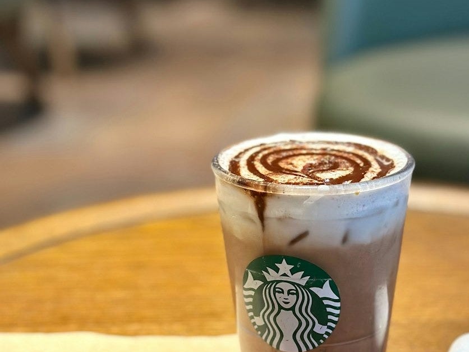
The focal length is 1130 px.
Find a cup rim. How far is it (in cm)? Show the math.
Location: (320, 187)
Edges: (211, 165), (413, 164)
Span in pixels = sqrt((413 - 211)**2 + (165 - 164)**2) = 202 px
Real span ~ 8.5 cm
Depth = focal length * real span / span in pixels = 1130 * 8.5 / 202 = 47.5 cm
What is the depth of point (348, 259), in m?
0.470
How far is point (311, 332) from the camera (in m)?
0.478
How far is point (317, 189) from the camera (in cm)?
45.2
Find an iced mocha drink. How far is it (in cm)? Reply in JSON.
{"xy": [312, 270], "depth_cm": 46.6}
